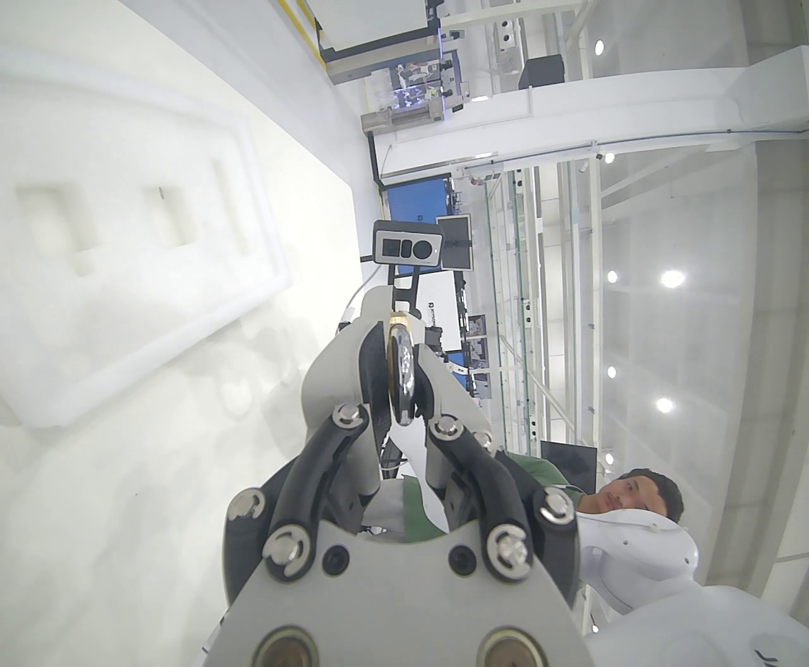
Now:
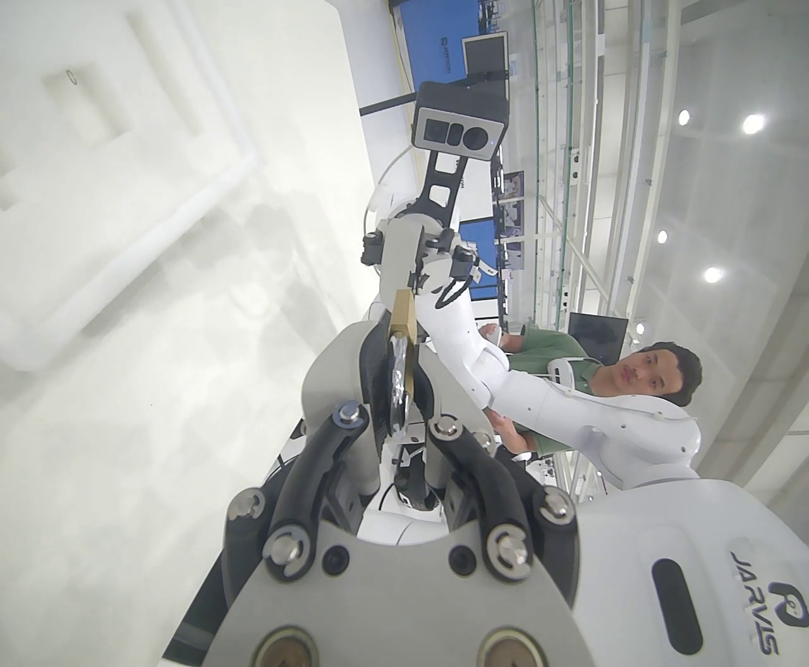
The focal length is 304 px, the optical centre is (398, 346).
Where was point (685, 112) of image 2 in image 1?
[613, 272]
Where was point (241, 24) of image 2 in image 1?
[285, 187]
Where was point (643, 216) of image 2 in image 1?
[591, 354]
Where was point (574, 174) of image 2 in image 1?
[527, 319]
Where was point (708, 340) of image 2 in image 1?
[675, 469]
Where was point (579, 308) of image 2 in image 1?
[548, 437]
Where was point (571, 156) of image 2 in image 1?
[523, 305]
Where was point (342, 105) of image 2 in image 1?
[347, 251]
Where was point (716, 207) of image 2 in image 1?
[654, 346]
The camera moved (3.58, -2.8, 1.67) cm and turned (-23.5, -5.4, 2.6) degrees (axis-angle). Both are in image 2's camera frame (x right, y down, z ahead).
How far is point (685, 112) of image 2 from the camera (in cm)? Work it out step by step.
Match in image 1: (613, 272)
Lens distortion: too large to triangulate
Estimated depth ≈ 320.9 cm
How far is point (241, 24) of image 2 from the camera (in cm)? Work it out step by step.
Match in image 1: (285, 187)
Lens distortion: too large to triangulate
Estimated depth ≈ 34.6 cm
